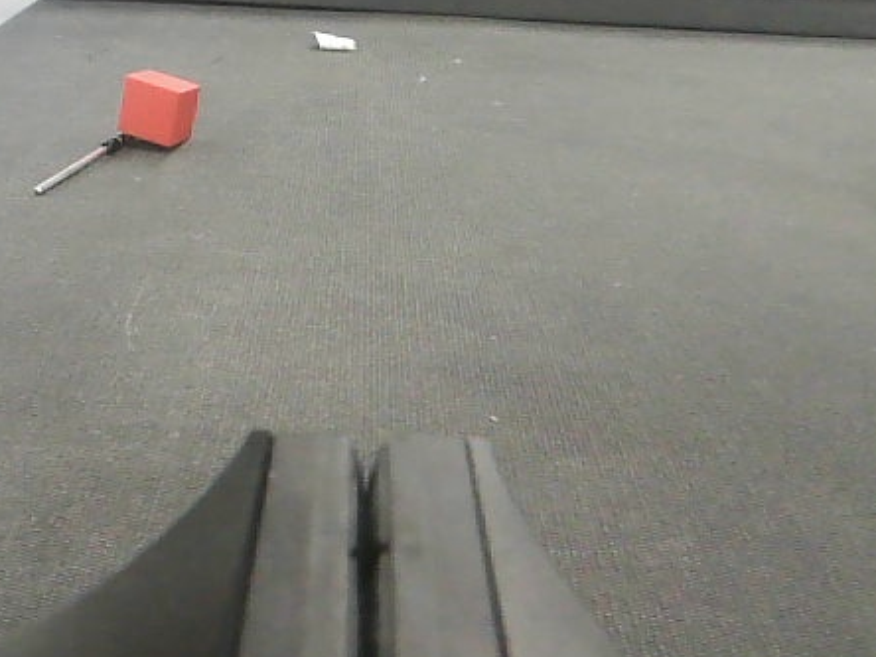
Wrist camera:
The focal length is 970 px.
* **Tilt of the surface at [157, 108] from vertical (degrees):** 9
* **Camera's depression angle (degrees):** 29
